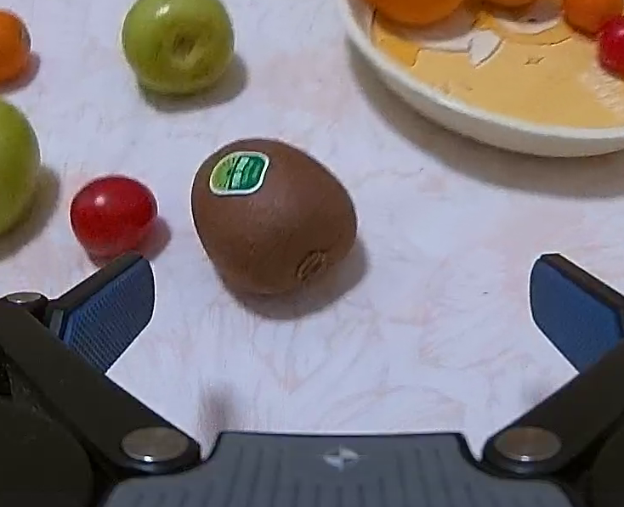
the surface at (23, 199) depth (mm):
229
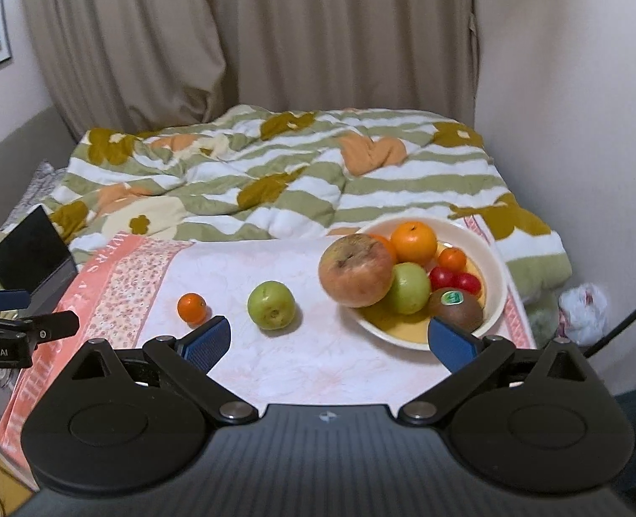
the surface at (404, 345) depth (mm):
281
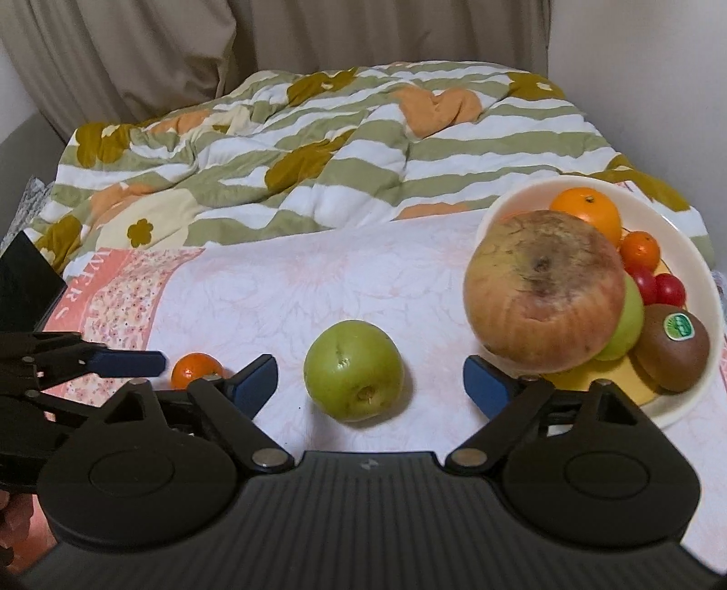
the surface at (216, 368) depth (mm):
191
